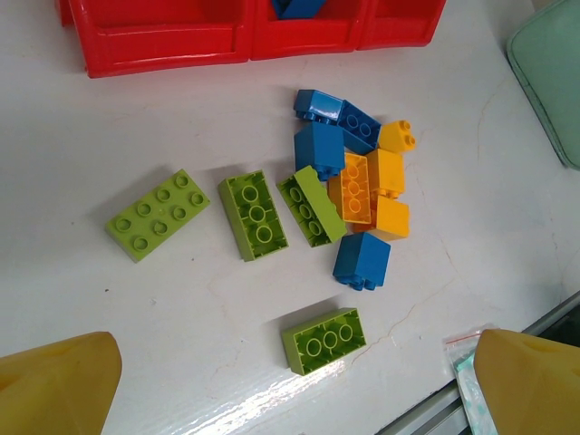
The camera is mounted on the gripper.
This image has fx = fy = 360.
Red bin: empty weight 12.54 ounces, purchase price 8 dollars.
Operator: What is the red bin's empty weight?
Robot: The red bin's empty weight is 12.54 ounces.
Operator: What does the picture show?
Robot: Green, blue and yellow-orange toy bricks lie on a white surface near a red bin, with two yellow gripper fingers at the lower edges.
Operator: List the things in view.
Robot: Toy bricks, red bin, white surface, yellow gripper fingers, plastic bag, pale green object
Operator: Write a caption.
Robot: Colourful toy bricks scattered on a white surface beside a red bin.
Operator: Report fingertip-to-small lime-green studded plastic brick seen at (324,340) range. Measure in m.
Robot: 0.190
